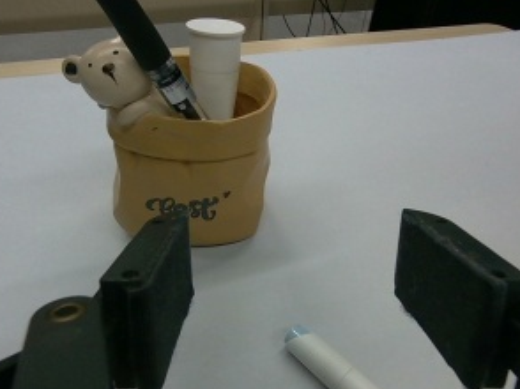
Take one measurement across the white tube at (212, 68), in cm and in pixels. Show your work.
True size ~ 2.1 cm
Edge pixels: (191, 68), (237, 68)
Size in pixels = 237 - 191 = 46 px
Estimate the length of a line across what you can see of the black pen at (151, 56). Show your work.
True size ~ 1.1 cm
Edge pixels: (140, 64), (167, 47)
Size in pixels = sqrt((167 - 140)**2 + (64 - 47)**2) = 32 px
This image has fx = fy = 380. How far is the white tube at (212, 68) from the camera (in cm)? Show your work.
Depth = focal length * true size / size in pixels = 380 * 2.1 / 46 = 17.3 cm
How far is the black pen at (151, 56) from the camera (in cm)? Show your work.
Depth = focal length * true size / size in pixels = 380 * 1.1 / 32 = 13.1 cm
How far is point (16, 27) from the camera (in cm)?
139.8
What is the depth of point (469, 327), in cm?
7.5
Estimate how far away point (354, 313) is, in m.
0.184
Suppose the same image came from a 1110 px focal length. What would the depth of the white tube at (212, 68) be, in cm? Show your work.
Depth = focal length * true size / size in pixels = 1110 * 2.1 / 46 = 50.7 cm
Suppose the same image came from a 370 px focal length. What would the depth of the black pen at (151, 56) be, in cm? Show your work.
Depth = focal length * true size / size in pixels = 370 * 1.1 / 32 = 12.7 cm
